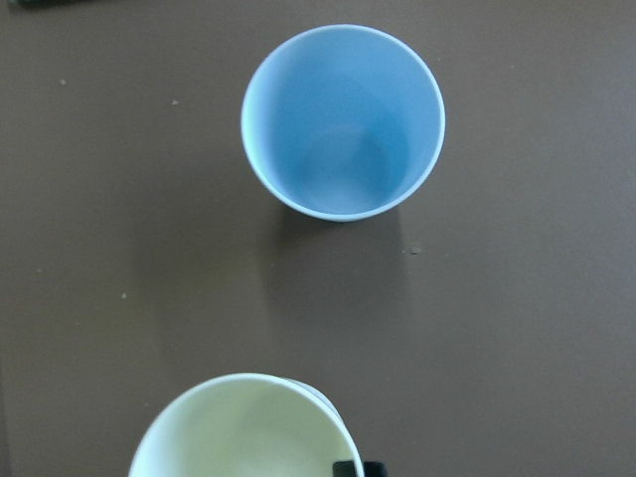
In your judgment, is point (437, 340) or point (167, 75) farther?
point (167, 75)

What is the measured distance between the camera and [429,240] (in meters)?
0.242

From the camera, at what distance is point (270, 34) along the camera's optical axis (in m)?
0.257

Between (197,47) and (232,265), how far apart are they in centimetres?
12.5

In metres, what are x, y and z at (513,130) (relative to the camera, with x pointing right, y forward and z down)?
(0.105, 0.246, -0.057)

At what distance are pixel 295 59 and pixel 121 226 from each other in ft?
0.446

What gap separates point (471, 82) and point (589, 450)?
0.199m

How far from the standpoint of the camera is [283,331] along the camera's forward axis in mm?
240

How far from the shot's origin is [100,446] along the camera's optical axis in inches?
9.36

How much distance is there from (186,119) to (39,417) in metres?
0.177

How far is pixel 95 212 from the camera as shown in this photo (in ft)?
0.824

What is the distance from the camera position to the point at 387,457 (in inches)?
9.11

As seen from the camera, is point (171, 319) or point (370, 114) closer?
point (370, 114)

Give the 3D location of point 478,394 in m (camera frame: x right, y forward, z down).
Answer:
(0.081, 0.233, 0.080)

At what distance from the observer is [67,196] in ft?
0.829

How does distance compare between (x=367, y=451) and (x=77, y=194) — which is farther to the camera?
(x=77, y=194)

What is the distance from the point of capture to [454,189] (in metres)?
0.244

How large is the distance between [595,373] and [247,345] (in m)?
0.178

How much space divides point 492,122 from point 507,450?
17.0 centimetres

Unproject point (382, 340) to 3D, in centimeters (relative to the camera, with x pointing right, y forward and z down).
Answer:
(3.3, 23.8, 5.4)

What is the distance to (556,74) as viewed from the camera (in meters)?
0.249
